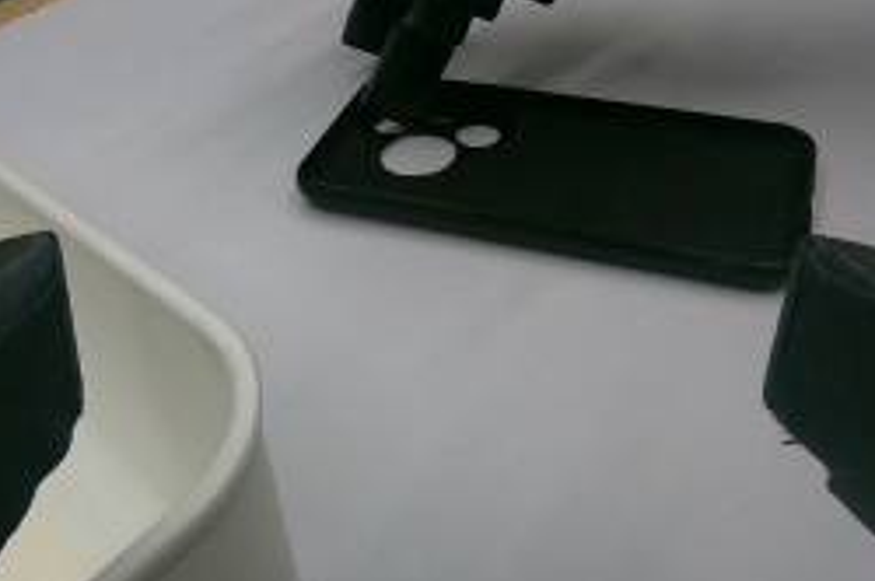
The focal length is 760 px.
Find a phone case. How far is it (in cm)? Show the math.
Position in the image: (666, 190)
Opposite edges: (320, 143), (809, 212)
Apparent size = √((809 - 320)² + (212 - 143)²) = 494 px
Real size ≈ 17.2 cm
Depth = focal length · real size / apparent size = 760 · 17.2 / 494 = 26.5 cm
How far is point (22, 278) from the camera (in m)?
0.080
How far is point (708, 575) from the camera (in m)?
0.164
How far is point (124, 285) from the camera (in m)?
0.112
